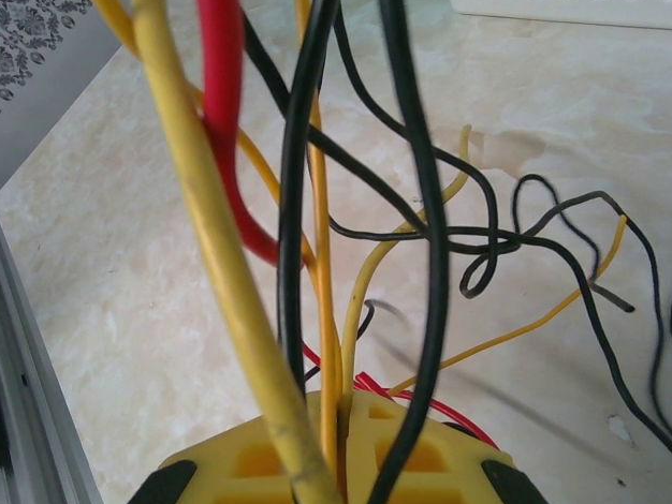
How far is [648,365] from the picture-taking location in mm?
144

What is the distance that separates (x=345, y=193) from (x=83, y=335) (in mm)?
221

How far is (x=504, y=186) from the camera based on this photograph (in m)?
0.198

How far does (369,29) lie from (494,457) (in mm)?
300

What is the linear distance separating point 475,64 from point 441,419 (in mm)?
191

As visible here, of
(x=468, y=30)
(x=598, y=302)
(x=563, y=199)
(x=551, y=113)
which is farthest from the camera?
(x=468, y=30)

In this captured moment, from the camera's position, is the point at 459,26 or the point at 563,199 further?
the point at 459,26

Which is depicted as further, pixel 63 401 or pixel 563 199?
pixel 63 401

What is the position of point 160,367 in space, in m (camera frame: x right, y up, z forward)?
(-0.106, -0.070, 0.255)

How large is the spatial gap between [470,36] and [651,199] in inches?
5.62

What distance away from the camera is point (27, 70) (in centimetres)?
52.6

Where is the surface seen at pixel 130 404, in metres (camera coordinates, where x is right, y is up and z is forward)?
(-0.124, -0.093, 0.253)

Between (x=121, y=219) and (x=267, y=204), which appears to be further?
(x=121, y=219)

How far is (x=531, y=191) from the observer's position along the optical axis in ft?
0.626

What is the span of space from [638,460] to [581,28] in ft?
0.659

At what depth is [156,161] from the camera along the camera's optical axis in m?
0.361

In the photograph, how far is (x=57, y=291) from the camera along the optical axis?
348 mm

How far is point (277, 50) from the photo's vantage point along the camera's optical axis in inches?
13.53

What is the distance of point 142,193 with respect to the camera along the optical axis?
0.350 metres

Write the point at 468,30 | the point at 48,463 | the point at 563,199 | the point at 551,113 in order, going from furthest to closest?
the point at 48,463, the point at 468,30, the point at 551,113, the point at 563,199

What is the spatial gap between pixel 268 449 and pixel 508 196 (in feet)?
0.543

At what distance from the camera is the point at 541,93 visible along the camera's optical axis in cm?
20.9

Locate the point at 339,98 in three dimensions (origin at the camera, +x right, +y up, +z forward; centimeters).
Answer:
(0.2, 10.2, 28.1)
